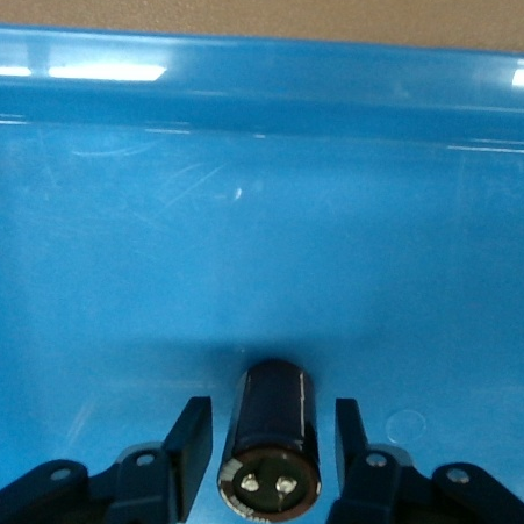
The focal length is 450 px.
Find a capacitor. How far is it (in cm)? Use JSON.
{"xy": [272, 438], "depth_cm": 12.5}
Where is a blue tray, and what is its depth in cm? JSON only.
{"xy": [481, 277], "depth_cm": 15.9}
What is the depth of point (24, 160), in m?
0.143
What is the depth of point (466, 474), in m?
0.107
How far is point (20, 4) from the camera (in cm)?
12.9
